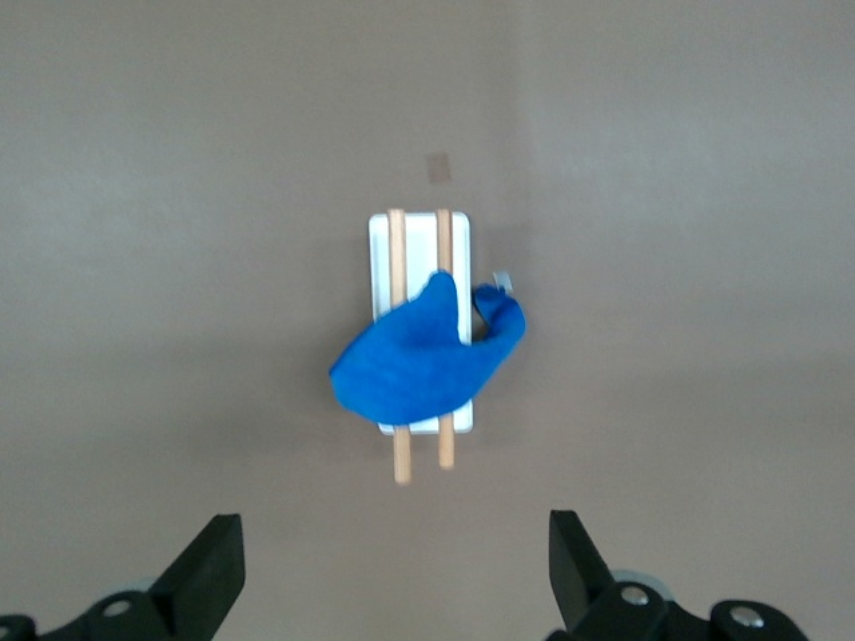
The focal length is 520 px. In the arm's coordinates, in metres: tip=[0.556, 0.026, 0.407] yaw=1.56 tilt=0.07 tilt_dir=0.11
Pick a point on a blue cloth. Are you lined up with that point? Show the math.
Blue cloth: at (408, 370)
Going straight down, the gripper lands at: (416, 351)
Gap right in the picture ≈ -0.007 m
Gap up in the picture ≈ -0.016 m
Picture right, in the arm's axes = (cos(yaw), sin(yaw)) = (cos(1.56), sin(1.56)) = (0.011, 1.000)
Picture up, in the arm's axes = (-sin(yaw), cos(yaw)) = (-1.000, 0.011)
Move = gap right * picture right + gap up * picture up = -0.007 * (0.011, 1.000) + (-0.016) * (-1.000, 0.011) = (0.016, -0.007) m
Goal = tip + move = (0.556, 0.026) + (0.016, -0.007) = (0.572, 0.019) m
Length of the move = sqrt(0.016^2 + (-0.007)^2) = 0.017 m
Lined up (within 0.02 m)? 0.017 < 0.02, so yes
